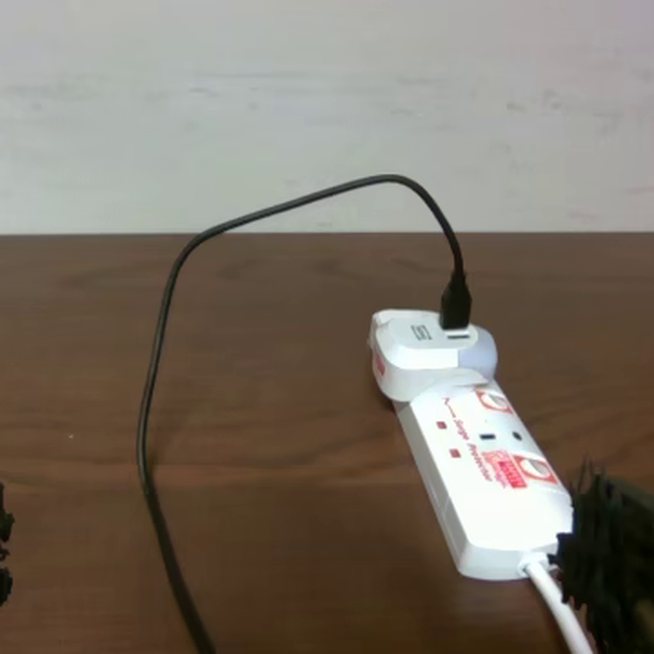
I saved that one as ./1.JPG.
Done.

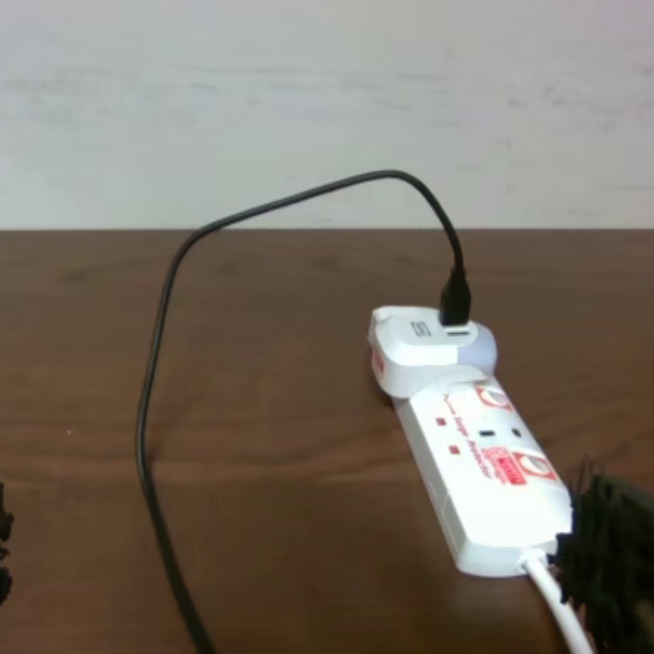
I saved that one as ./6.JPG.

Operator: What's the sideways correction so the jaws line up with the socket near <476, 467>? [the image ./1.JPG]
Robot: right by 4.1 inches
